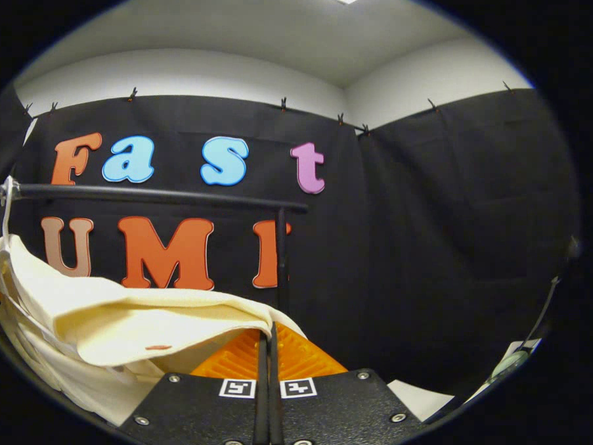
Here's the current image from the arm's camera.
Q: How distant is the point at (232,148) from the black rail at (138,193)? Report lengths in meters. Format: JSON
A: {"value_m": 0.746}
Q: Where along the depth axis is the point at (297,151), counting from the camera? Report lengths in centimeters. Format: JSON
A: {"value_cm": 98.8}
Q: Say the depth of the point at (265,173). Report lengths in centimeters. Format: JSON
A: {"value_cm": 89.4}
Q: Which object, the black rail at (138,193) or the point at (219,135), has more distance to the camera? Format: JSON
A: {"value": "point at (219,135)"}
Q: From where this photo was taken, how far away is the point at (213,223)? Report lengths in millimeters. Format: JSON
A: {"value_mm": 762}
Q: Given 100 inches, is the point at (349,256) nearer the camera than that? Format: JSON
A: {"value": true}
